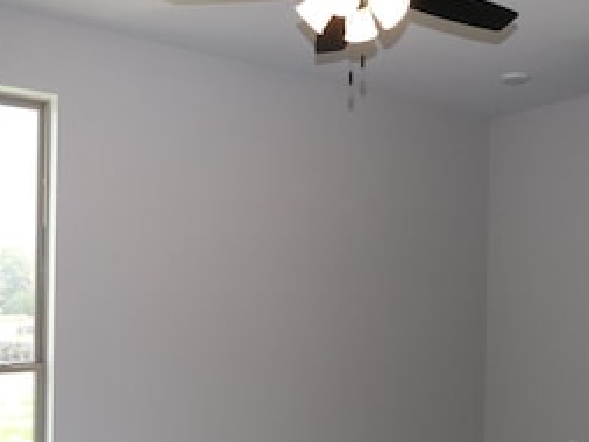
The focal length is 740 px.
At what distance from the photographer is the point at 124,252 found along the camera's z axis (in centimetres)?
396

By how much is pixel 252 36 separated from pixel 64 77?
0.97 m

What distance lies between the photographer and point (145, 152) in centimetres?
407

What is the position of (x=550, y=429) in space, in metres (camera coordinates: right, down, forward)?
(1.77, 1.44, 4.92)

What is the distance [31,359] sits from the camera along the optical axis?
377 centimetres

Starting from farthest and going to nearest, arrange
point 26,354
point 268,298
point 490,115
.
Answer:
point 490,115, point 268,298, point 26,354

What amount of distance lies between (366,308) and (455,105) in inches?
62.4

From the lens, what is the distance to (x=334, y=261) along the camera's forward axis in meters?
4.75

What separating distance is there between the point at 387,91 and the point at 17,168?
2387mm

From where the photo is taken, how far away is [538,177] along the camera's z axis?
522 cm

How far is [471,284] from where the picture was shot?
5425 millimetres

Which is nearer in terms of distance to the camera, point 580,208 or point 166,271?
point 166,271

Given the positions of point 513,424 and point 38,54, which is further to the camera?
point 513,424

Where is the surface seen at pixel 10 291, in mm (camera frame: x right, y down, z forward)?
(-1404, 362, 3760)

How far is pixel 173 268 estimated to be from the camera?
411cm

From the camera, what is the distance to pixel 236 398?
428 centimetres

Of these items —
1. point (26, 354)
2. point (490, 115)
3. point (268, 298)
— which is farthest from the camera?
point (490, 115)

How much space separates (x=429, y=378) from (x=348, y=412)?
2.48ft

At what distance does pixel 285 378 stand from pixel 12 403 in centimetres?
156

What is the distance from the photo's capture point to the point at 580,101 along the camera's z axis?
496 cm

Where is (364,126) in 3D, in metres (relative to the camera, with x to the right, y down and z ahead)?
(0.47, -0.61, 4.95)

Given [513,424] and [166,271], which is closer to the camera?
[166,271]

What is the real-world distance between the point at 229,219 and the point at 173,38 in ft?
3.37
